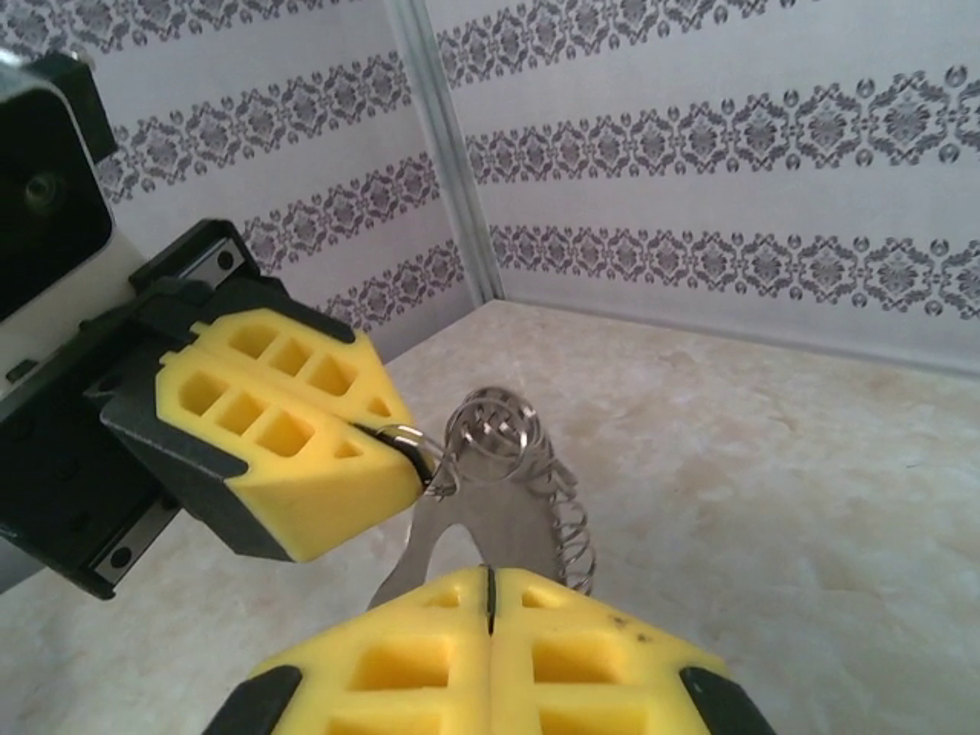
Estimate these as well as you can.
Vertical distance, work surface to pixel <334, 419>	271 mm.
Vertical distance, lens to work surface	334 mm.
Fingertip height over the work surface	261 mm.
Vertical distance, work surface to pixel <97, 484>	265 mm.
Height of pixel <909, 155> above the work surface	176 mm.
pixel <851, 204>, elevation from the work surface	135 mm.
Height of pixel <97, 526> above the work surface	254 mm.
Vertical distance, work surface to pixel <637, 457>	0 mm.
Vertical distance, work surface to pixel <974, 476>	0 mm.
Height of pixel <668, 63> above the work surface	279 mm.
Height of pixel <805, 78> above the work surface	245 mm.
